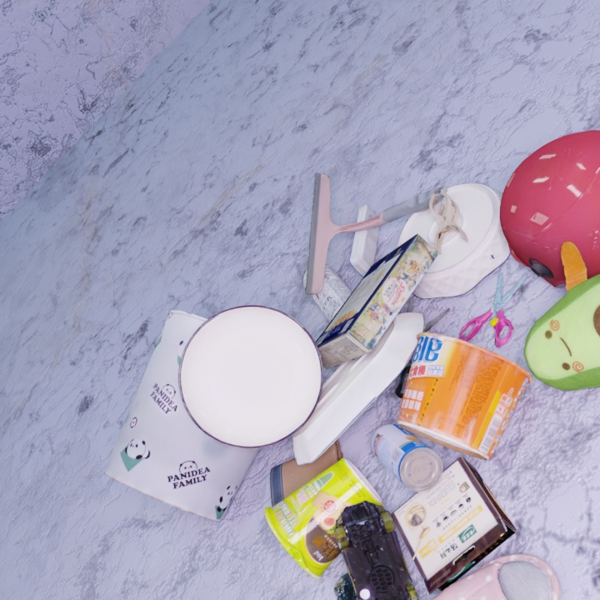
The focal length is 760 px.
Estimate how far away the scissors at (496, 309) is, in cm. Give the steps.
Edges: (522, 275), (504, 344)
Physical size across the line of sight ≈ 9.9 cm
Size in pixels = sqrt((522 - 504)^2 + (344 - 275)^2) = 71 px
Depth = focal length * physical size / size in pixels = 760 * 9.9 / 71 = 106.0 cm
